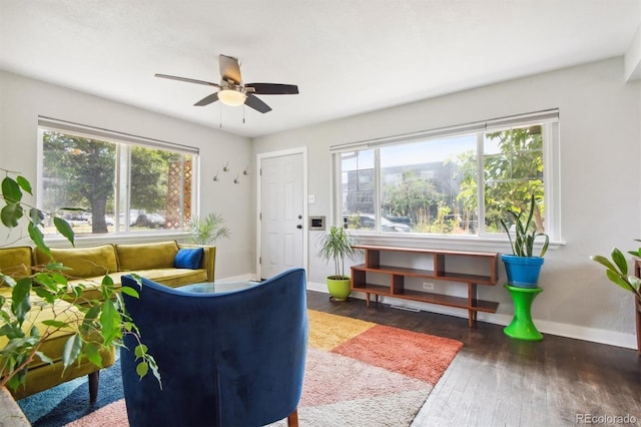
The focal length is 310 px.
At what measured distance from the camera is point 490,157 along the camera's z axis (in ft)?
10.6

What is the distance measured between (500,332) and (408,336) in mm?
898

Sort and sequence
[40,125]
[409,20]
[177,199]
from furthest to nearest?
[177,199], [40,125], [409,20]

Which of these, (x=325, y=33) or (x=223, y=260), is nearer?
(x=325, y=33)

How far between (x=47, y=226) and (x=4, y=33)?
1.84m

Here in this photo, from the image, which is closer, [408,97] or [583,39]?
[583,39]

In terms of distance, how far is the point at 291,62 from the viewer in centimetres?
271

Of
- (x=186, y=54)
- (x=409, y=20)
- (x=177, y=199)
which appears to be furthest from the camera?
(x=177, y=199)

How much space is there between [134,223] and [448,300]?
382 cm

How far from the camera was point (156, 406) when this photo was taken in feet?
3.75

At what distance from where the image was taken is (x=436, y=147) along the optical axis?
3600 mm

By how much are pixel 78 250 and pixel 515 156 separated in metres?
4.56

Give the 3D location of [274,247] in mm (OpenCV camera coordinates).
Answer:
(-738, 544, 4961)

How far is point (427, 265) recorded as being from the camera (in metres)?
3.50

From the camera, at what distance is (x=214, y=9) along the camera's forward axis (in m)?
2.04

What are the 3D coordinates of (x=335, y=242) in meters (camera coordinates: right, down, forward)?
(0.19, 0.36, 3.91)

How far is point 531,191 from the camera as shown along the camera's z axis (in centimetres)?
301

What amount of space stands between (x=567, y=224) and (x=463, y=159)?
114cm

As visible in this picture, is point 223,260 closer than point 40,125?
No

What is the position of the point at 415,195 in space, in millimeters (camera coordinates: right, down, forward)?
(1157, -214, 3742)

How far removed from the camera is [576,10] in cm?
204

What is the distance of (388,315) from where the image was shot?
337 cm

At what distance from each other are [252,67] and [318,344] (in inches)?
98.9
